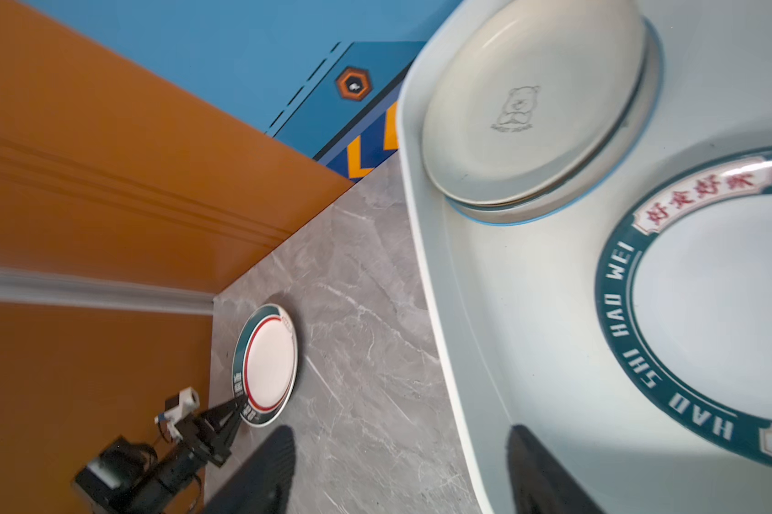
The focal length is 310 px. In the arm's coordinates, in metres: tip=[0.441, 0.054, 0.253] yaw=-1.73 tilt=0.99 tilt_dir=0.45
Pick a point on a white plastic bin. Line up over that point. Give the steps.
White plastic bin: at (469, 294)
Going straight down, the gripper lands at: (574, 388)
Error right in the picture ≈ -0.077 m
Error up in the picture ≈ 0.084 m
Picture right, in the arm's axes = (cos(yaw), sin(yaw)) = (cos(-1.73), sin(-1.73)) = (-0.159, -0.987)
Picture up, in the arm's axes = (-sin(yaw), cos(yaw)) = (0.987, -0.159)
Move = error right * picture right + error up * picture up = -0.077 * (-0.159, -0.987) + 0.084 * (0.987, -0.159) = (0.095, 0.063) m
New position = tip + move = (0.441, 0.054) + (0.095, 0.063) = (0.536, 0.117) m
Length of the move = sqrt(0.095^2 + 0.063^2) = 0.114 m
Lined up before the move (within 0.02 m)? 0.114 >= 0.02, so no
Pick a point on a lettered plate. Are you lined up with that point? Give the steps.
Lettered plate: at (731, 309)
Going straight down, the gripper lands at: (574, 388)
Error right in the picture ≈ 0.107 m
Error up in the picture ≈ 0.053 m
Picture right, in the arm's axes = (cos(yaw), sin(yaw)) = (cos(-1.73), sin(-1.73)) = (-0.159, -0.987)
Picture up, in the arm's axes = (-sin(yaw), cos(yaw)) = (0.987, -0.159)
Move = error right * picture right + error up * picture up = 0.107 * (-0.159, -0.987) + 0.053 * (0.987, -0.159) = (0.035, -0.114) m
New position = tip + move = (0.441, 0.054) + (0.035, -0.114) = (0.476, -0.060) m
Length of the move = sqrt(0.035^2 + (-0.114)^2) = 0.119 m
Lined up (within 0.02 m)? 0.119 >= 0.02, so no
